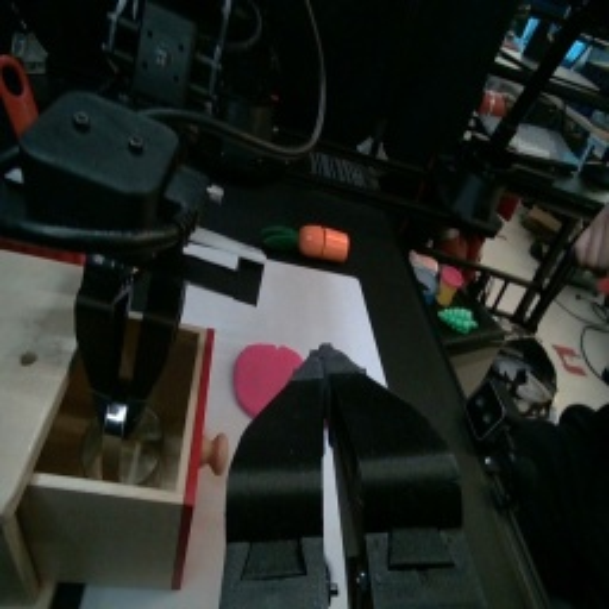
Estimate the camera's range to pixel x=74, y=548. (Unit: centimetres) -> Approximately 20.2cm.
Would you say pixel x=346, y=329 is behind pixel x=377, y=472, depth-wise, from the camera's view? Reply YES or NO. -> YES.
Which has the larger distance to the camera, pixel x=448, y=303 or pixel x=286, y=270? -> Pixel x=448, y=303.
How far into the scene is pixel x=258, y=220, counting from the camera in centimetres? -> Approximately 54.0cm.
